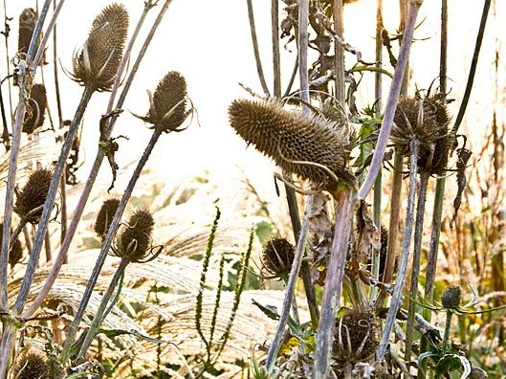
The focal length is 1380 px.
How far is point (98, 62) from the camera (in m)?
0.939
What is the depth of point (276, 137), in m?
0.796
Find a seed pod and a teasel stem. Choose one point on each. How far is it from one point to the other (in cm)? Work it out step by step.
Seed pod: at (294, 140), depth ≈ 79.2 cm
Teasel stem: at (322, 348), depth ≈ 77.6 cm
Difference in the image plane ≈ 12.0 cm
Depth difference = 79.2 - 77.6 = 1.6 cm
Distance = sqrt(difference in the image plane^2 + depth difference^2) = sqrt(12.0^2 + 1.6^2) = 12.1 cm
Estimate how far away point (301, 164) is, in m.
0.776
